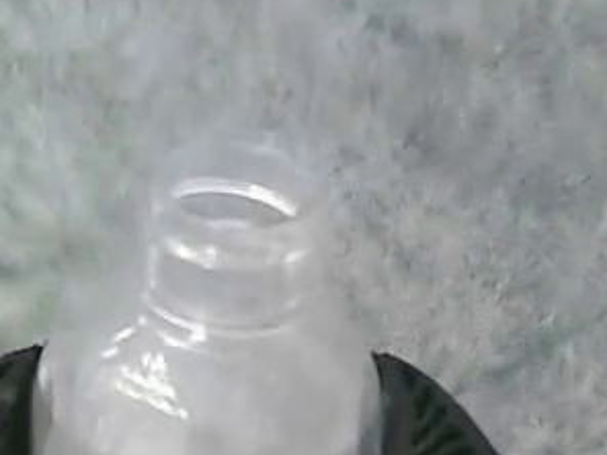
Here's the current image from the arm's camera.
> What's the depth of pixel column 327, row 72 in this frame? Measure in millimeters. A rough figure will do. Just the number.
221
> What's the distance to pixel column 579, row 95 from the camera position? Measure in millimeters. A rough figure will do. Just the number.
234
> is the camera less than 100 mm away from pixel column 523, row 183
Nope.
> does pixel column 597, row 42 exceed 100 mm in distance from the camera
Yep.
